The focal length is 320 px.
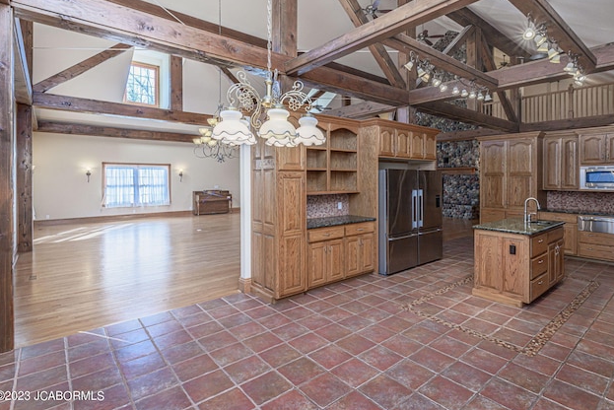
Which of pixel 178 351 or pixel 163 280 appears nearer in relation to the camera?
pixel 178 351

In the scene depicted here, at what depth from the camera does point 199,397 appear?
213cm

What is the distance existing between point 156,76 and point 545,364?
1121cm

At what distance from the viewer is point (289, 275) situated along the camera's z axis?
12.7 feet

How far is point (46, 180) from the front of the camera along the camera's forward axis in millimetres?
10468

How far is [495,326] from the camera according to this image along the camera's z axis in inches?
123

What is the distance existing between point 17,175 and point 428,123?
11.9 m

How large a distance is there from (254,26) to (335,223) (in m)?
4.87

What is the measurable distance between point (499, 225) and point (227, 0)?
580 centimetres

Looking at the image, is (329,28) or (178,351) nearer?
(178,351)

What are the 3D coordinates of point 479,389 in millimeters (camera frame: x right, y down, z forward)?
(1188, 1272, 2172)

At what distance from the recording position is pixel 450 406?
2012 mm

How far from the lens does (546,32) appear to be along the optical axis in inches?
119

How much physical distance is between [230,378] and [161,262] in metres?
3.98

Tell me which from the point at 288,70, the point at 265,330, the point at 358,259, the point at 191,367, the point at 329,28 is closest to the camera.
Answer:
the point at 191,367

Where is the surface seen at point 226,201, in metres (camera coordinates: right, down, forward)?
(-3.56, -0.15, 13.99)

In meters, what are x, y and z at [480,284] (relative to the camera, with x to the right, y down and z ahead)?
(2.18, 1.00, 3.96)

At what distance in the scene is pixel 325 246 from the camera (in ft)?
14.0

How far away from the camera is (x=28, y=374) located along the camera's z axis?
7.93 feet

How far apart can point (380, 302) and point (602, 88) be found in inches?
344

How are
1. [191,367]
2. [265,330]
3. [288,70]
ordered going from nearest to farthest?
[191,367] → [265,330] → [288,70]

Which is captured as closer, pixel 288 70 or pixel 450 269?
pixel 288 70

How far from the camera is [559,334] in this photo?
2940 mm
